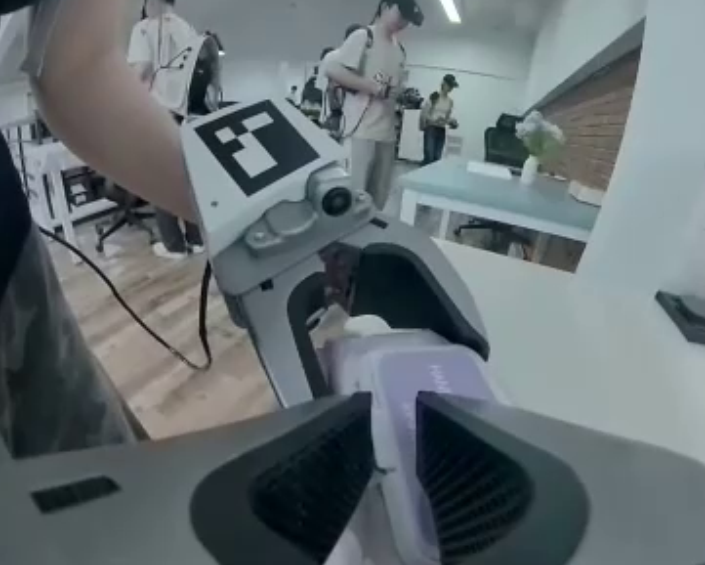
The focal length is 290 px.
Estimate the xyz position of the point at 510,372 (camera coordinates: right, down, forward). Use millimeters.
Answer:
(133, 80, 226)

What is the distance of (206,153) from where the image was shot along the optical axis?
0.142 metres

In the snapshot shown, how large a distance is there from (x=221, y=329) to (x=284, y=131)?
1620mm

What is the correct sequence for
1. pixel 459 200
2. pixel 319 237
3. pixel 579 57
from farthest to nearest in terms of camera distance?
pixel 579 57 > pixel 459 200 > pixel 319 237

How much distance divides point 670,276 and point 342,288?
1.639 feet

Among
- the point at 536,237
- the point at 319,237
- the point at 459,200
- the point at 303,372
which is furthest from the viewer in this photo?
the point at 536,237

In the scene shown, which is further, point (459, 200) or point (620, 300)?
point (459, 200)

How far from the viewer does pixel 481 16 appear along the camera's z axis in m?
3.286

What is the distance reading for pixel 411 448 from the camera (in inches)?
4.17

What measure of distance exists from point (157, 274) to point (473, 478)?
2.453 meters

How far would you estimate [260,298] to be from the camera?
153 mm

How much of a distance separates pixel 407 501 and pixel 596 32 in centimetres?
185.0

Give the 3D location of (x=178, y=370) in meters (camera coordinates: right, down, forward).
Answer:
(-0.851, 0.434, 1.355)

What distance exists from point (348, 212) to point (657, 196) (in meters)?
0.589

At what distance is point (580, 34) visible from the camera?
109.3cm

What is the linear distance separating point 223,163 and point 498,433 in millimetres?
166

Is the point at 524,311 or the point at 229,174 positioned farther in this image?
the point at 524,311

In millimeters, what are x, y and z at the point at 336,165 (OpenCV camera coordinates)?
(-10, -68, 164)

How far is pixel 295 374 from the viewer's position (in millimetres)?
139

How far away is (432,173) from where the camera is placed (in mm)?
1108

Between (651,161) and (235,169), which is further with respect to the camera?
(651,161)

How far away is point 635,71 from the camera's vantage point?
0.700 meters

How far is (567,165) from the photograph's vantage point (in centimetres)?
164.6
